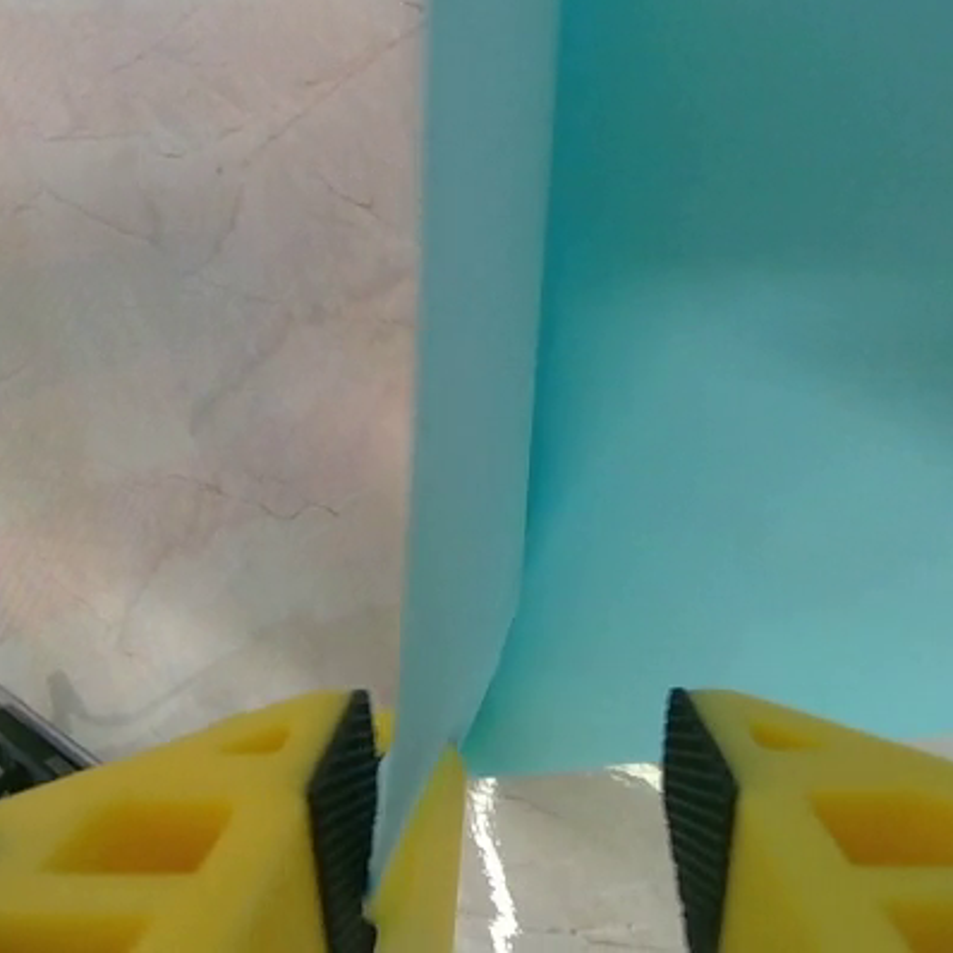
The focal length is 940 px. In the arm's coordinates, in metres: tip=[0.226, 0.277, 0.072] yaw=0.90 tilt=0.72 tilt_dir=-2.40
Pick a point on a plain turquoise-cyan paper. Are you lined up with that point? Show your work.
Plain turquoise-cyan paper: at (915, 199)
Spot straight below the gripper: (800, 502)
Offset right in the image: about 0.011 m
Offset up in the image: about 0.046 m
Image right, in the arm's axes = (cos(yaw), sin(yaw)) = (cos(0.90), sin(0.90)) = (0.622, 0.783)
Image up, in the arm's axes = (-sin(yaw), cos(yaw)) = (-0.783, 0.622)
Move = offset right * image right + offset up * image up = 0.011 * (0.622, 0.783) + 0.046 * (-0.783, 0.622) = (-0.029, 0.037) m
Goal = tip + move = (0.226, 0.277) + (-0.029, 0.037) = (0.197, 0.314) m
Length of the move = sqrt((-0.029)^2 + 0.037^2) = 0.047 m
Lined up (within 0.02 m)? 0.047 >= 0.02, so no
